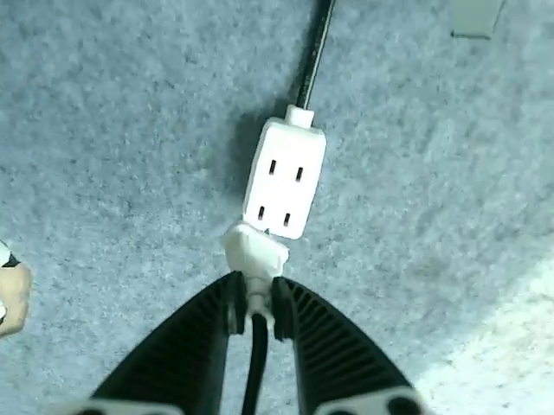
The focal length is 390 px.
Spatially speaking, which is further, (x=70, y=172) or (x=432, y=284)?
(x=432, y=284)

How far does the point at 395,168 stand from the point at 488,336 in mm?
124

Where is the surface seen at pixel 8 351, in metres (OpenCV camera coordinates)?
(-0.179, 0.092, 0.248)

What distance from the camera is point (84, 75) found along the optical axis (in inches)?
6.76

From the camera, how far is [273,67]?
0.547 feet

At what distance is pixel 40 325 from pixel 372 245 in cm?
20.4

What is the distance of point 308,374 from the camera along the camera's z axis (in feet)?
0.289

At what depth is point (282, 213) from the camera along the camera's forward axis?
6.94 inches

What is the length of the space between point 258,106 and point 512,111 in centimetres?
11.2

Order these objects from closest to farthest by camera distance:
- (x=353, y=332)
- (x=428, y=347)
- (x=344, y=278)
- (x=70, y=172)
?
(x=353, y=332) → (x=70, y=172) → (x=344, y=278) → (x=428, y=347)

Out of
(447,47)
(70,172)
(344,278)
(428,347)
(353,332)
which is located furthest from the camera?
(428,347)

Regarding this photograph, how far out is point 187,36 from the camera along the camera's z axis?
0.162 m

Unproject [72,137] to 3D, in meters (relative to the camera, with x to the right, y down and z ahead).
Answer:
(-0.101, -0.033, 0.184)

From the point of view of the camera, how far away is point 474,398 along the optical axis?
0.832 feet

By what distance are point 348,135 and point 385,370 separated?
0.383ft

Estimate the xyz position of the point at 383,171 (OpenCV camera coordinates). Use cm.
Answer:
(4.6, -1.8, 18.7)

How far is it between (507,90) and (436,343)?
14.7 cm

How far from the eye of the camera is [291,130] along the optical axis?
0.163 meters

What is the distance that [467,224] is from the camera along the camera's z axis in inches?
7.81

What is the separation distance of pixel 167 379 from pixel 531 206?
18.7 centimetres

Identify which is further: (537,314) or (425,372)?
(425,372)

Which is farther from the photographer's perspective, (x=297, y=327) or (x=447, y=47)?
(x=447, y=47)

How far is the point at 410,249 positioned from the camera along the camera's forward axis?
0.206 metres
